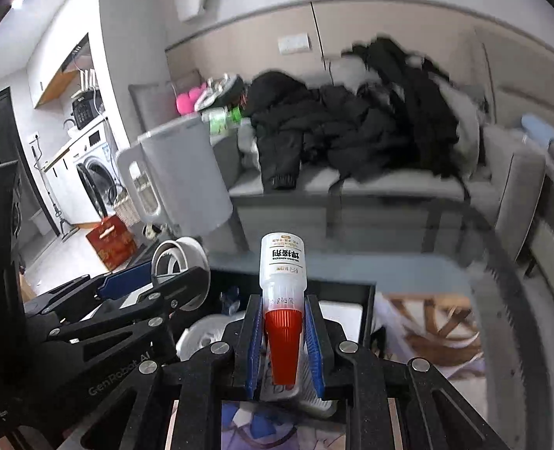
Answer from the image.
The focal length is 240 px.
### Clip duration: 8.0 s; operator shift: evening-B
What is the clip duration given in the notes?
The clip duration is given as 8.0 s.

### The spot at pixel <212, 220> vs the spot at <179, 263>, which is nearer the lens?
spot at <179, 263>

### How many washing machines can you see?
Just one.

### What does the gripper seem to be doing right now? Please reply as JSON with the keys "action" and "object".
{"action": "holding upright between its jaws", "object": "white and red bottle or tube"}

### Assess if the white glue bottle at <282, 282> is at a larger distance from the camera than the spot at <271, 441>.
No

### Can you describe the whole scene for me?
A black gripper reaches over a glass-topped table in a living room, with a dark open box and a white pitcher in front of it. Behind the table is a light-coloured sofa piled with dark clothes. Off to the left, a washing machine stands under a counter in another part of the home.

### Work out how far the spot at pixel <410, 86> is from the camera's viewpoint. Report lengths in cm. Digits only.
58

